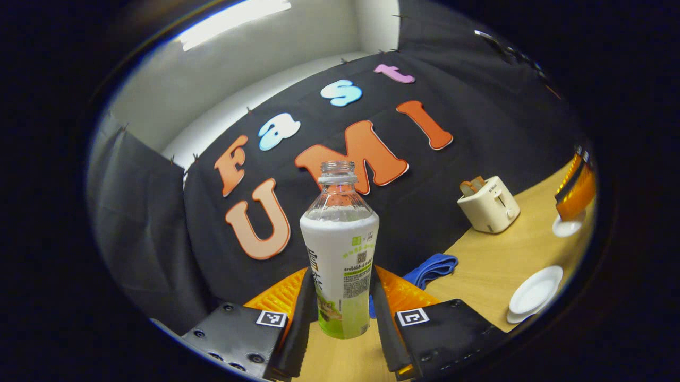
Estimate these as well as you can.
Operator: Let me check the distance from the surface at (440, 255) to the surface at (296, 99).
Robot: In the real scene, the surface at (440, 255) and the surface at (296, 99) are separated by 1.113 m, point to point.
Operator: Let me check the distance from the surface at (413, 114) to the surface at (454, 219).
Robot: In the real scene, the surface at (413, 114) and the surface at (454, 219) are separated by 0.565 m, point to point.
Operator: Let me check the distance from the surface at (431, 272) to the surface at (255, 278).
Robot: In the real scene, the surface at (431, 272) and the surface at (255, 278) are separated by 0.639 m, point to point.
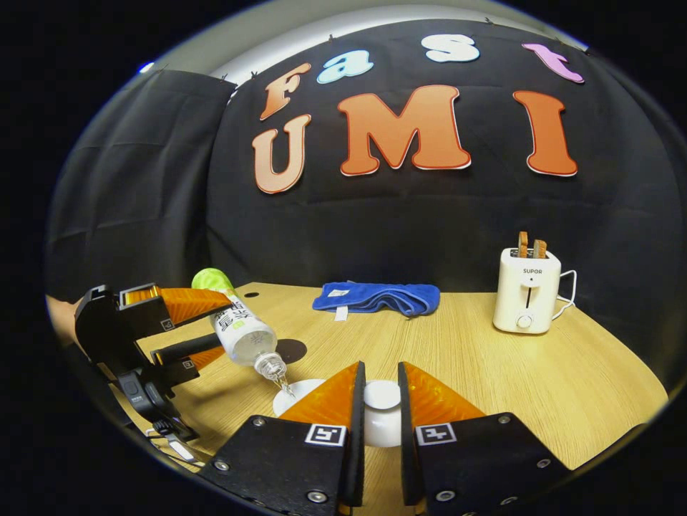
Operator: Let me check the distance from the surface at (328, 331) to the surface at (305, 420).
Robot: In the real scene, the surface at (328, 331) and the surface at (305, 420) are separated by 0.392 m, point to point.
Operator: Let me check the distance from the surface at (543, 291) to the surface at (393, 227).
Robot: In the real scene, the surface at (543, 291) and the surface at (393, 227) are separated by 0.402 m, point to point.
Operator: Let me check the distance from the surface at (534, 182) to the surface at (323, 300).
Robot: In the real scene, the surface at (534, 182) and the surface at (323, 300) are separated by 0.641 m, point to point.
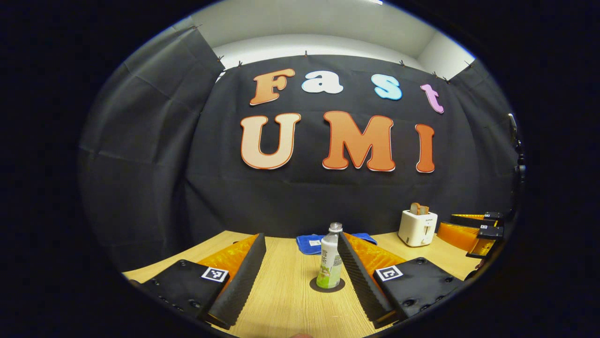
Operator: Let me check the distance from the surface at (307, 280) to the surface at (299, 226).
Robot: In the real scene, the surface at (307, 280) and the surface at (299, 226) are separated by 0.353 m, point to point.
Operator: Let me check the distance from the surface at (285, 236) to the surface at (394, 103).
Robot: In the real scene, the surface at (285, 236) and the surface at (394, 103) are separated by 1.037 m, point to point.
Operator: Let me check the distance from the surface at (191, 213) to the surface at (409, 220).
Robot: In the real scene, the surface at (191, 213) and the surface at (409, 220) are separated by 1.125 m, point to point.
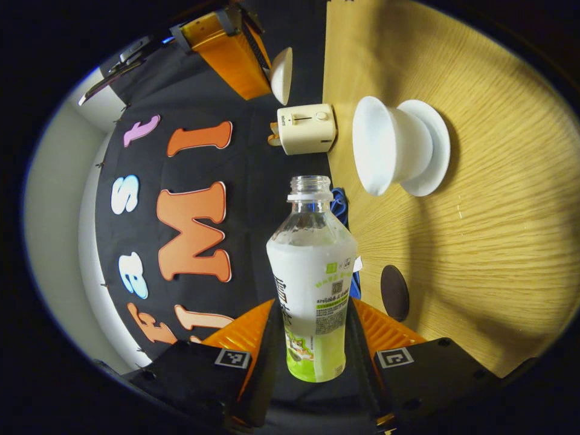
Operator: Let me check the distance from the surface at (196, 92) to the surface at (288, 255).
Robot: In the real scene, the surface at (196, 92) and the surface at (288, 255) are separated by 1.162 m, point to point.
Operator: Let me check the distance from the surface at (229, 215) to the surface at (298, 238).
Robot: In the real scene, the surface at (229, 215) and the surface at (298, 238) are separated by 0.592 m, point to point.
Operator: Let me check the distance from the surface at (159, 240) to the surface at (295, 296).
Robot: In the real scene, the surface at (159, 240) and the surface at (295, 296) are separated by 0.758 m, point to point.
